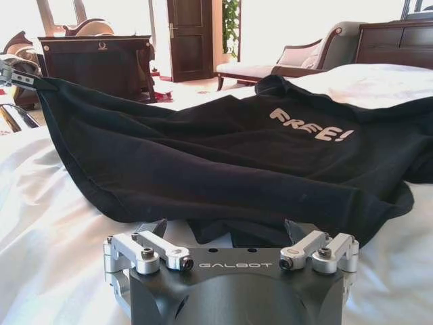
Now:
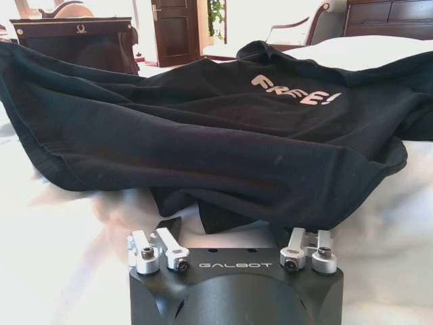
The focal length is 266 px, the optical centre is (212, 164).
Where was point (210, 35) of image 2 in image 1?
[224, 52]
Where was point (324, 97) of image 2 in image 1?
[337, 134]
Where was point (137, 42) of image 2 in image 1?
[153, 58]
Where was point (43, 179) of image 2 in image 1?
[96, 210]
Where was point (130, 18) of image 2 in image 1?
[149, 36]
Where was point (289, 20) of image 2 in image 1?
[302, 41]
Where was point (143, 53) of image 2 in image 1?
[158, 68]
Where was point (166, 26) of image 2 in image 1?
[181, 43]
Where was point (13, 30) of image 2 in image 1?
[39, 46]
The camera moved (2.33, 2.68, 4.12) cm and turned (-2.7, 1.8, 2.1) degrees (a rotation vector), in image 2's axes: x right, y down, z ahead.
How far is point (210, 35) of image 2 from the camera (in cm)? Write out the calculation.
Same point in image 1: (224, 52)
Lens distortion: small
Corrected for the turn = (224, 52) rotated by (2.7, -1.8, -2.1) degrees = (211, 37)
Disparity in y = 37 − 35 = 2 px, too small to triangulate
Depth ≈ 535.7 cm
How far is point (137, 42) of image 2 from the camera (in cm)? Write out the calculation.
Same point in image 1: (153, 58)
Lens distortion: small
Corrected for the turn = (153, 58) rotated by (2.7, -1.8, -2.1) degrees = (139, 45)
Disparity in y = 45 − 42 = 3 px, too small to triangulate
Depth ≈ 366.0 cm
